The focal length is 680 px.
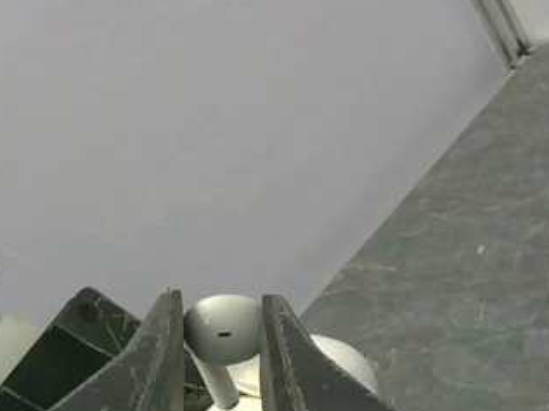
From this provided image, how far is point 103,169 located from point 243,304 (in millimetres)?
570

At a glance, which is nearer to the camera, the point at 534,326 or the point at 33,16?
the point at 534,326

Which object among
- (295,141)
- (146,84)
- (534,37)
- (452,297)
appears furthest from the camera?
(534,37)

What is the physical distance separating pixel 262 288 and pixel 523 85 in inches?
15.51

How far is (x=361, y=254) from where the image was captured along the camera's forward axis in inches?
29.77

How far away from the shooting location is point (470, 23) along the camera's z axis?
911 mm

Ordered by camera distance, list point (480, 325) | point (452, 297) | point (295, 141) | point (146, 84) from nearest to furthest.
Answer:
point (480, 325)
point (452, 297)
point (146, 84)
point (295, 141)

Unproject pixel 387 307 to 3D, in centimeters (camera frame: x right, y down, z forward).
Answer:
(10.8, 9.9, 66.3)

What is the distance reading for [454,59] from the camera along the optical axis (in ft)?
2.968

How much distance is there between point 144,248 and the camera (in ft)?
2.358

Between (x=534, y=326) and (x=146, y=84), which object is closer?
(x=534, y=326)

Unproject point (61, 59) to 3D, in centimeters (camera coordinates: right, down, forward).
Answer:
(-20.9, -14.2, 65.3)

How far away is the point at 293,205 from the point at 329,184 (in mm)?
56

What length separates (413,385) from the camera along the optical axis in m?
0.569

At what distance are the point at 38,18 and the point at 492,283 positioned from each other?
1.593 feet

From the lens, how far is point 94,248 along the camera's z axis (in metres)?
0.691

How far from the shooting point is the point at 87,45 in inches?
26.14

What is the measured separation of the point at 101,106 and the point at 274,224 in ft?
0.800

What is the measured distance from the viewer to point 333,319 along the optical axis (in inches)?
27.44

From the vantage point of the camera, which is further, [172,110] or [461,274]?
[172,110]

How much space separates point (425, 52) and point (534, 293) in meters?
0.409

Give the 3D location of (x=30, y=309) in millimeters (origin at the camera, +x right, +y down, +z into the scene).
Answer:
(-246, 104, 665)

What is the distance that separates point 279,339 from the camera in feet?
0.376
